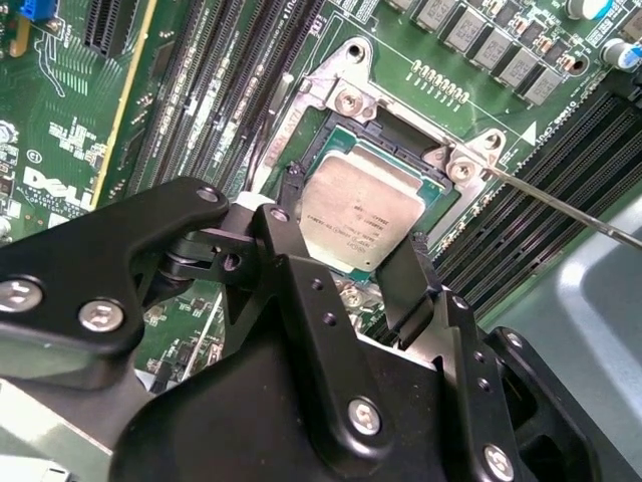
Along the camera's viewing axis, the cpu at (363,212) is 6 inches out.
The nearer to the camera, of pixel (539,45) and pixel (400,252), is pixel (539,45).
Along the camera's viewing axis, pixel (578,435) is 4 inches out.
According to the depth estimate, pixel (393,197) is 5 inches from the camera.
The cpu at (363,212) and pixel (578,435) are 3 inches apart.
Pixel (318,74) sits 5 inches from the camera.
